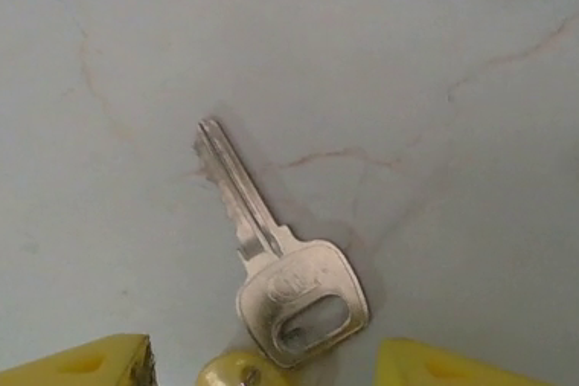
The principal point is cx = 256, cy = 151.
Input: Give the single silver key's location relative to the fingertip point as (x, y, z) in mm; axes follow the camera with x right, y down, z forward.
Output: (4, -10, 27)
